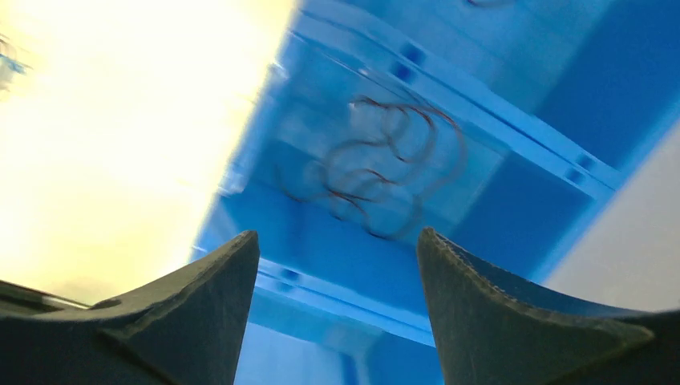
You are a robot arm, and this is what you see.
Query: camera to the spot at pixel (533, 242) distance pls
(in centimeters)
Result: Roughly 26.2 centimeters
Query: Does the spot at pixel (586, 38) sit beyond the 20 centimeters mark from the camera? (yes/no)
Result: Yes
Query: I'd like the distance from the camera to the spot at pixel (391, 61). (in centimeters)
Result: Roughly 18.6 centimeters
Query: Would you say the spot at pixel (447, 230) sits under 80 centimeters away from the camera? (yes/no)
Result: Yes
